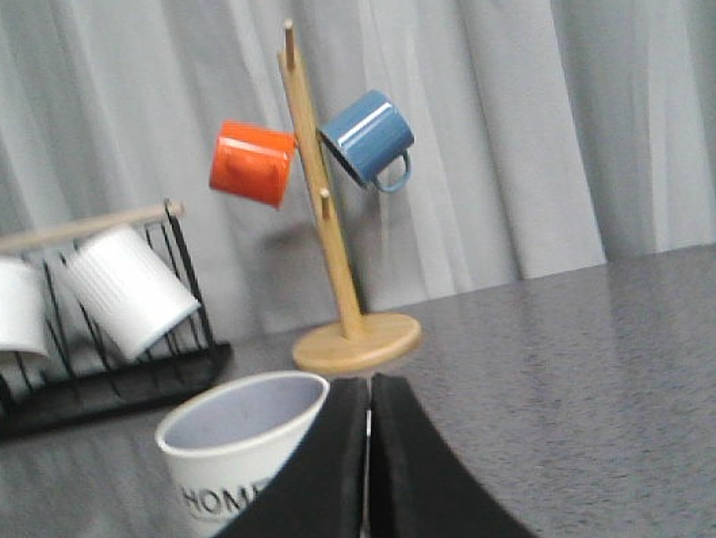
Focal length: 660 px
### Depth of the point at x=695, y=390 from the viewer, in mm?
443 millimeters

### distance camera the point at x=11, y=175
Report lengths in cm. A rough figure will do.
78 centimeters

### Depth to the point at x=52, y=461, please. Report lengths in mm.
556 millimeters

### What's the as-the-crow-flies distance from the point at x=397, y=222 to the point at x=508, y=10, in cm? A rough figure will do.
26 centimeters

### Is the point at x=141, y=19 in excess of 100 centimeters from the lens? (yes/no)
No

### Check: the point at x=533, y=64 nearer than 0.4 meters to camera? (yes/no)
No

